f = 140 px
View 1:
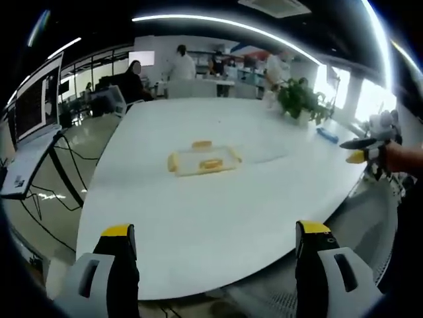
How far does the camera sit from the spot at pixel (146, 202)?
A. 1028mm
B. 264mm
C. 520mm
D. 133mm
B.
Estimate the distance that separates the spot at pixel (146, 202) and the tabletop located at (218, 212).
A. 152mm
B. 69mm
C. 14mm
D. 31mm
A.
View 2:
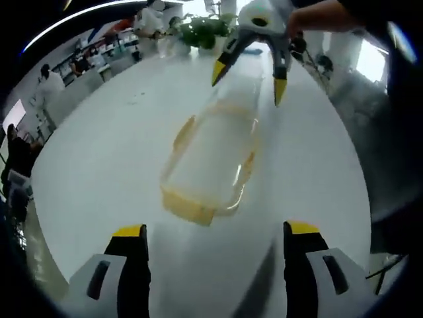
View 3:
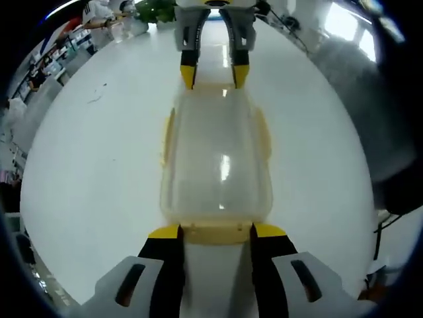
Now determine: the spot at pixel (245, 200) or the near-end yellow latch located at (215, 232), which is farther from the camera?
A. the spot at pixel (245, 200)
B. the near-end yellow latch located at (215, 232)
A.
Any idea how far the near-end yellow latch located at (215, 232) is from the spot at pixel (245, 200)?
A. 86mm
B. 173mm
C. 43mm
C.
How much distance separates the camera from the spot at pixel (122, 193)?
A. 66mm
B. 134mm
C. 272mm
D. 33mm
B.
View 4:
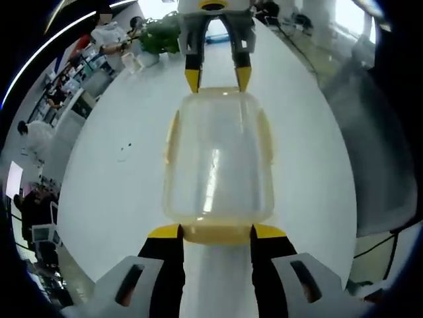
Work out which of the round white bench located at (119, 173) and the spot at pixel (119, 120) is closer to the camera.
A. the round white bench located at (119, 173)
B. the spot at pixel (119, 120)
A.
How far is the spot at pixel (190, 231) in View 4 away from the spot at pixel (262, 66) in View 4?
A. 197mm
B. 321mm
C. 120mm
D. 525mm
D.
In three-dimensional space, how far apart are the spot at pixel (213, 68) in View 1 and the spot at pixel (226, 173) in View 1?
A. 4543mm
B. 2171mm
A.
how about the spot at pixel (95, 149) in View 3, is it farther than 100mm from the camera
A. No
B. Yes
B.
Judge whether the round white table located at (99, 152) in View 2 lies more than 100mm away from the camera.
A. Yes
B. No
A.
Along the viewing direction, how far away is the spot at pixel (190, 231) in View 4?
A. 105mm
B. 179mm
A.
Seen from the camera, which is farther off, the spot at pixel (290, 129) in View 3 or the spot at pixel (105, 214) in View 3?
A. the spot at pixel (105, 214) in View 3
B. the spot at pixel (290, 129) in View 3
B.
